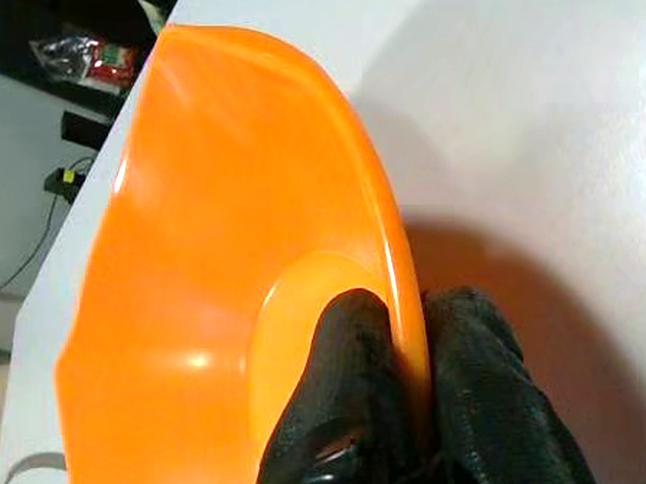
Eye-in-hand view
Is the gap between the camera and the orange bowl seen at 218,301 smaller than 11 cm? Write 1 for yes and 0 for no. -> 0
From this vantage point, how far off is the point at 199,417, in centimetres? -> 21
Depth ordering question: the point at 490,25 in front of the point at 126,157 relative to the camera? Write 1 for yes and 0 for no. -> 1
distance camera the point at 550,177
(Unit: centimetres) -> 13
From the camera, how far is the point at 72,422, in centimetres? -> 21
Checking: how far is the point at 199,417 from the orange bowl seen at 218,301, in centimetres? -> 4
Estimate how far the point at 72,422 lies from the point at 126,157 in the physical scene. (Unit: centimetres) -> 10
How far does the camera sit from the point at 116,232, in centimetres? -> 20
